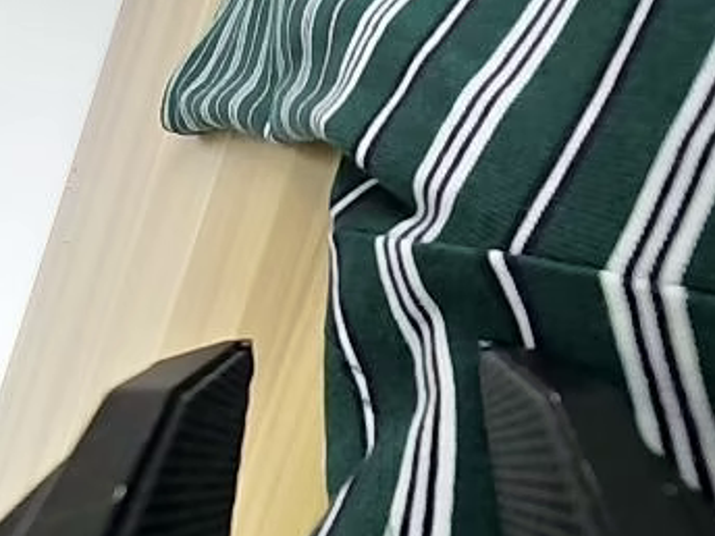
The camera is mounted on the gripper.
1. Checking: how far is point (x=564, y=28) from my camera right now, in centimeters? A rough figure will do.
11cm
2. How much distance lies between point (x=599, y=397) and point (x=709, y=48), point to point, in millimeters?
52mm
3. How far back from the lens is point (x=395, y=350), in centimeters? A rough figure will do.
13cm
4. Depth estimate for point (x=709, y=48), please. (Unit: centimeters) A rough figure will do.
9cm
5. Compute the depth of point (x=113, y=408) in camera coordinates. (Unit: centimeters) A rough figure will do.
7cm
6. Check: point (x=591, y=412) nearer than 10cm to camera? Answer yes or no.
yes
